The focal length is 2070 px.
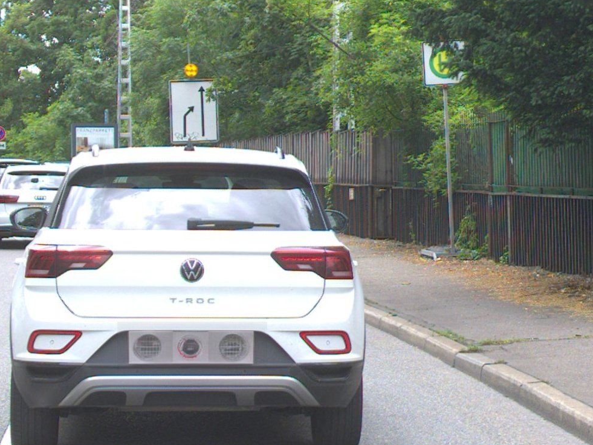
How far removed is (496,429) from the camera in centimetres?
1173

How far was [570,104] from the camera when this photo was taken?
64.3 ft

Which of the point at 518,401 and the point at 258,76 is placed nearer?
the point at 518,401

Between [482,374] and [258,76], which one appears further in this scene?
[258,76]

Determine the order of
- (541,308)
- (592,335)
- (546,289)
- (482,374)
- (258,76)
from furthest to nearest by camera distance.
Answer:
(258,76)
(546,289)
(541,308)
(592,335)
(482,374)

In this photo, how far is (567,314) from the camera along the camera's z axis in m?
18.2

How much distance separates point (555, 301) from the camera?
19724 mm

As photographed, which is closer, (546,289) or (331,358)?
(331,358)

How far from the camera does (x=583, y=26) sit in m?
19.0

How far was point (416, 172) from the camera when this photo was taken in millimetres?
35911

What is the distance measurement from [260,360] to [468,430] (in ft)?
8.52

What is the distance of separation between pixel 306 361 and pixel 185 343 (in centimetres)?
56

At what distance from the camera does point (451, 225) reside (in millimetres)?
30679

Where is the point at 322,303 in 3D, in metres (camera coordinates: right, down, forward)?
(0.12, 0.37, 9.59)

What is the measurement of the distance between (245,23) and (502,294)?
115ft

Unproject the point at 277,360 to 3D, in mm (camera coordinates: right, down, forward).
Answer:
(-85, 634, 9571)

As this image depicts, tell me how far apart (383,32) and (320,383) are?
22.5 meters

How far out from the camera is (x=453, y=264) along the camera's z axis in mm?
26592

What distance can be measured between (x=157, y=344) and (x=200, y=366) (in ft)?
0.72

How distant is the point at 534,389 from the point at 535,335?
3.21 metres

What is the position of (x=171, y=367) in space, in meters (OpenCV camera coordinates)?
(-0.57, 0.66, 9.58)

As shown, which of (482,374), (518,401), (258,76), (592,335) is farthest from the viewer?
(258,76)

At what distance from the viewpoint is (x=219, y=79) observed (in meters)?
53.3
